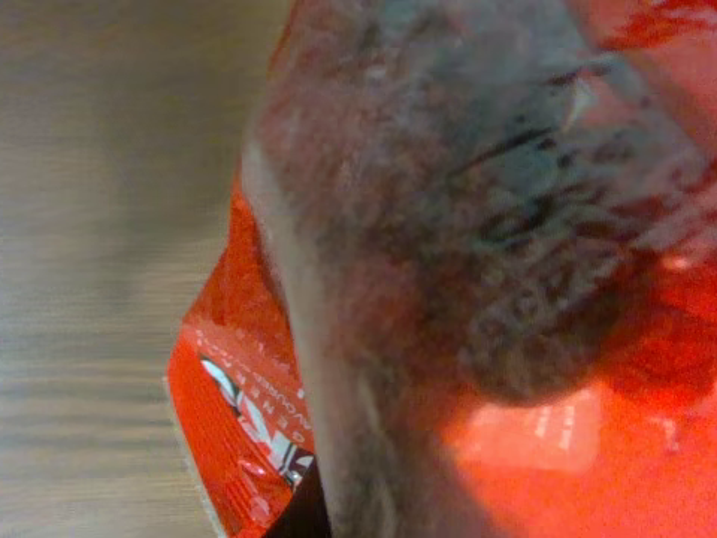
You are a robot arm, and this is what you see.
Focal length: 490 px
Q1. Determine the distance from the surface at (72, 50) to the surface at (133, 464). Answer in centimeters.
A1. They're about 14.7 cm apart.

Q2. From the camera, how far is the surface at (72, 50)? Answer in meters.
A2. I'd say 0.146 m.

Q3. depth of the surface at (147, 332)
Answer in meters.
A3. 0.175 m.

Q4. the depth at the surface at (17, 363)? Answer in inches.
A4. 6.8 in from the camera.

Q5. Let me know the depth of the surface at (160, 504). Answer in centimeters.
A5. Maybe 19.8 cm.

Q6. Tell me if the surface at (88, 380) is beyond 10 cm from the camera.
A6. Yes

